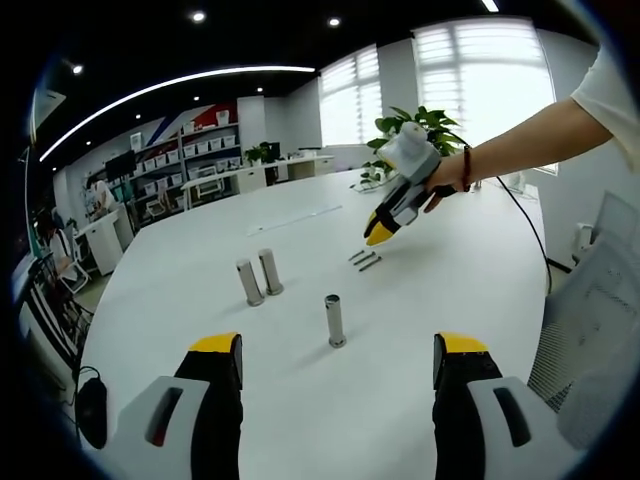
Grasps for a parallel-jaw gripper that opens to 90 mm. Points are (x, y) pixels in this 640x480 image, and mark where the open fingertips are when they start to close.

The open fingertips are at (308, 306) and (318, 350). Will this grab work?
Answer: No

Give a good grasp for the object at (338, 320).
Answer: [[306, 321], [362, 322]]

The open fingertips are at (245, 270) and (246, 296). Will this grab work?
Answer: Yes

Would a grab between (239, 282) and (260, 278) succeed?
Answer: Yes

